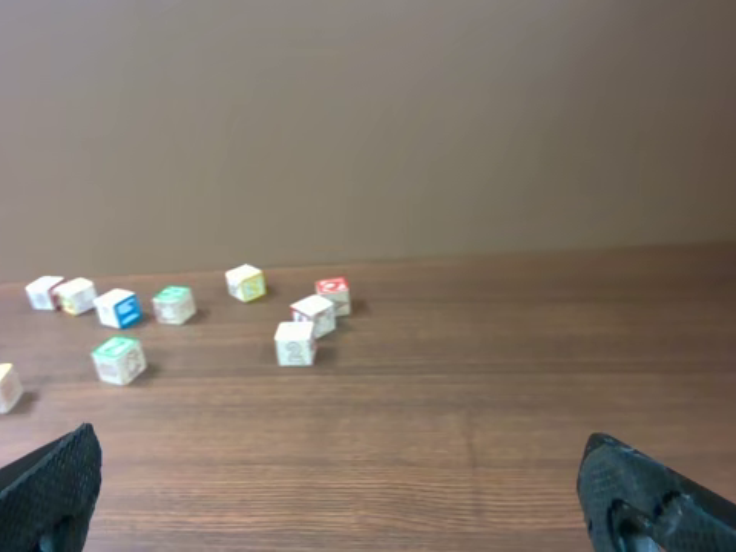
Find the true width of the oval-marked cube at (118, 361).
The span of the oval-marked cube at (118, 361) from edge to edge is 0.040 m.

